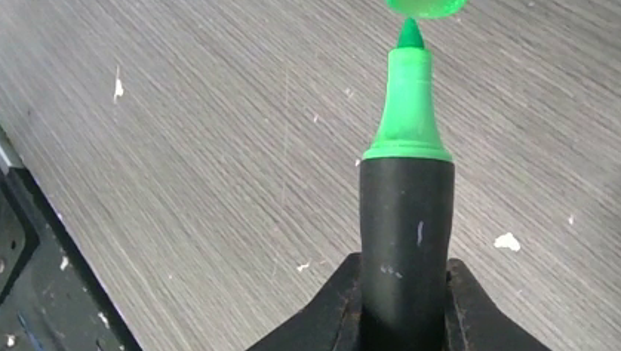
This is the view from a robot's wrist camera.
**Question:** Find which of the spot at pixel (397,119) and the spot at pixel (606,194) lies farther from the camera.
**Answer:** the spot at pixel (606,194)

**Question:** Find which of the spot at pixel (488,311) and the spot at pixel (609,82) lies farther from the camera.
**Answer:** the spot at pixel (609,82)

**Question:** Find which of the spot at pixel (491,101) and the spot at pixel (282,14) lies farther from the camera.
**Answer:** the spot at pixel (282,14)

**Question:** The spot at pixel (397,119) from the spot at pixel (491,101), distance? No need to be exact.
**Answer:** ~0.16 m

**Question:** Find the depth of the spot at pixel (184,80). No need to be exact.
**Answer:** ~0.39 m

